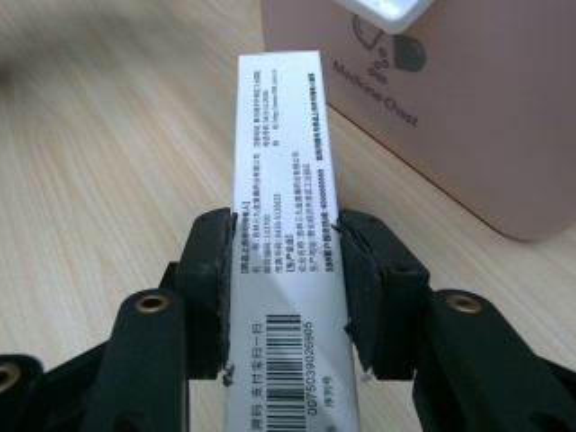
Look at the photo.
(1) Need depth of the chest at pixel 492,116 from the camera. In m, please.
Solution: 0.160
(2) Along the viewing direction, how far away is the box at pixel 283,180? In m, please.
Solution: 0.113
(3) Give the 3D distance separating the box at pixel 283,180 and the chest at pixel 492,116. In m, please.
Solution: 0.098
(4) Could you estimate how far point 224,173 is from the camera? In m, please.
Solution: 0.222
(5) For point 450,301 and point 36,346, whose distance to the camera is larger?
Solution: point 36,346
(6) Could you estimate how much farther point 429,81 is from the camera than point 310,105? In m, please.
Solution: 0.038
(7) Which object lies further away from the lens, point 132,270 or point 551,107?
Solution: point 132,270
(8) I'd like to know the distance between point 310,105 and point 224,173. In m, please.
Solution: 0.099
